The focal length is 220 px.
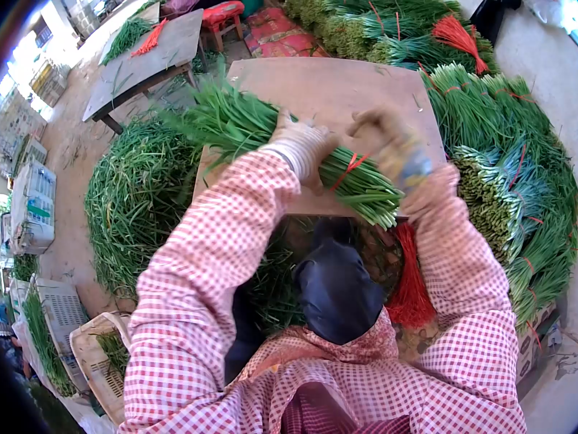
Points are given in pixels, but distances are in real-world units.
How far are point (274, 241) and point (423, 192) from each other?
0.648 metres

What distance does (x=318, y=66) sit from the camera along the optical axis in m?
0.525

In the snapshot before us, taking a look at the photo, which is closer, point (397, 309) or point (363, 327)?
point (363, 327)

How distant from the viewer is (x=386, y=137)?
8.96 inches

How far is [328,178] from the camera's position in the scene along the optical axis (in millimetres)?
364

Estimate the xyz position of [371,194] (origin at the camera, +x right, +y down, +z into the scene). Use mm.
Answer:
(131, -36, 336)

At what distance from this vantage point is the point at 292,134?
0.977ft

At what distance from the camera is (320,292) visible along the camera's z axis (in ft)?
1.204

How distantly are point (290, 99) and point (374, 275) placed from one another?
0.674m

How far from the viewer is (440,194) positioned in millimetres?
215

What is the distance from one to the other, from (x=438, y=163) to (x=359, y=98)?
0.260m

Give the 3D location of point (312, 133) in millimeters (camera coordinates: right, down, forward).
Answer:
(33, -124, 310)

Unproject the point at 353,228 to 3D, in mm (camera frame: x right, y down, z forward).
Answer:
(244, 44, 812)

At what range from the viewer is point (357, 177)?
0.336 meters

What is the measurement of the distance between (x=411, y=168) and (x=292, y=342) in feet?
1.204

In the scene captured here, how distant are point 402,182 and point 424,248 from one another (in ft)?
0.314

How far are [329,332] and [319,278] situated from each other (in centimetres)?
10.2

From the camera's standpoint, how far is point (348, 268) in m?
0.372

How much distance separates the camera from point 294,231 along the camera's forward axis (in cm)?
85.5
